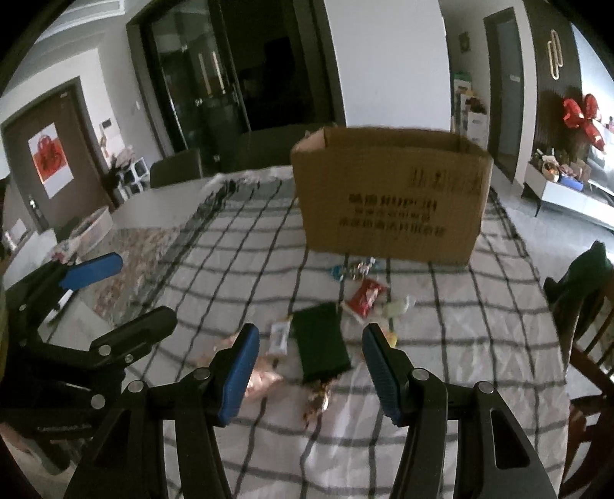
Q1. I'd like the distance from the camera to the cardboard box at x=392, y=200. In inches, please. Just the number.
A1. 9.6

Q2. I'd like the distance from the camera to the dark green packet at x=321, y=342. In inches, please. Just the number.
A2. 9.2

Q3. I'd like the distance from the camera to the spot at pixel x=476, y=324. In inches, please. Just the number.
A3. 8.4

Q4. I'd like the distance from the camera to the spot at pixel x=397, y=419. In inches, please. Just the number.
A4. 2.6

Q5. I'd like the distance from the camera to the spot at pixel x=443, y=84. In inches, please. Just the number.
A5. 31.6

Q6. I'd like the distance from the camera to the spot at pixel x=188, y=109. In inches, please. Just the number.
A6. 53.7

